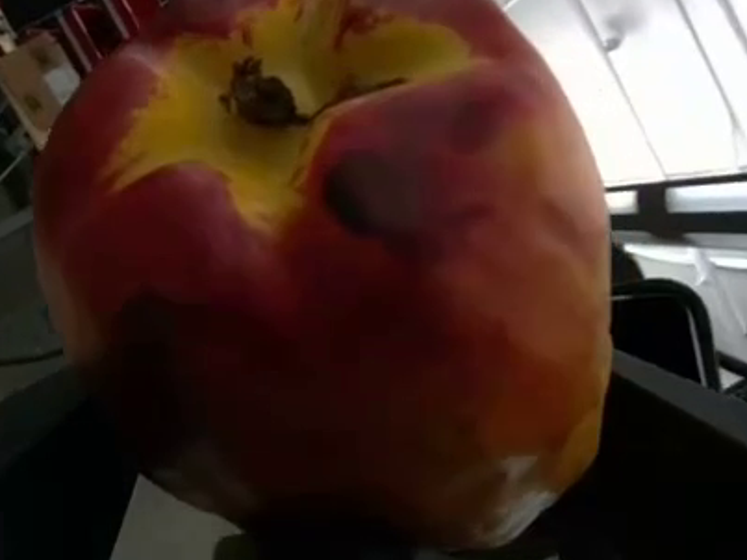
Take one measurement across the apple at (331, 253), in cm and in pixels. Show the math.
True span ≈ 6.8 cm
Endpoints: (37, 259), (608, 249)
Span in pixels = sqrt((608 - 37)^2 + (259 - 249)^2) = 571 px
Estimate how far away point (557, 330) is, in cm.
6.4
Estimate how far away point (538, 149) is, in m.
0.063
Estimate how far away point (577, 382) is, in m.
0.067
